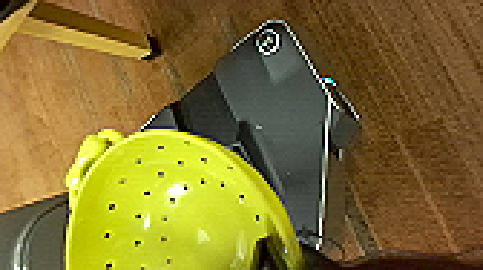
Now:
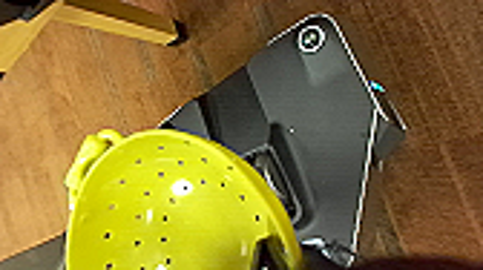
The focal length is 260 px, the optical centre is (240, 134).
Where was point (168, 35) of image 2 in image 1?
[141, 50]
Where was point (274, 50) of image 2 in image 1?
[237, 55]
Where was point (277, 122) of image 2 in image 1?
[244, 119]
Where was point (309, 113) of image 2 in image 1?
[271, 110]
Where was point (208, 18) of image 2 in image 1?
[179, 33]
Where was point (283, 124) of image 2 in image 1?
[250, 122]
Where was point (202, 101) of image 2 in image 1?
[176, 109]
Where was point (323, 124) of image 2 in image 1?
[285, 119]
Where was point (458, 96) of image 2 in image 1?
[405, 90]
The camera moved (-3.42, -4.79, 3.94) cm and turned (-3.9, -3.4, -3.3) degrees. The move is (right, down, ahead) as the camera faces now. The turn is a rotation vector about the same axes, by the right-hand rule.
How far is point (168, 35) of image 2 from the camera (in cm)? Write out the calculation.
Match in image 1: (141, 50)
Lens distortion: small
Corrected for the turn = (141, 50) rotated by (3.9, 3.4, 3.3) degrees = (162, 27)
Disparity in y = 27 − 35 = -8 px, too small to triangulate
Depth ≈ 98.8 cm
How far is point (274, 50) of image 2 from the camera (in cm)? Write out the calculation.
Match in image 1: (237, 55)
Lens distortion: small
Corrected for the turn = (237, 55) rotated by (3.9, 3.4, 3.3) degrees = (258, 35)
Disparity in x = 258 − 274 = -16 px
Pixels from centre = 258 − 240 = 18 px
Depth = (focal length × move right − pixels from centre × move ahead) / disparity = (260 × (-3.42) − 18 × 3.94) / (-16) = (-889.2 − 70.92) / (-16) = -960.12 / (-16) = 60.0 cm
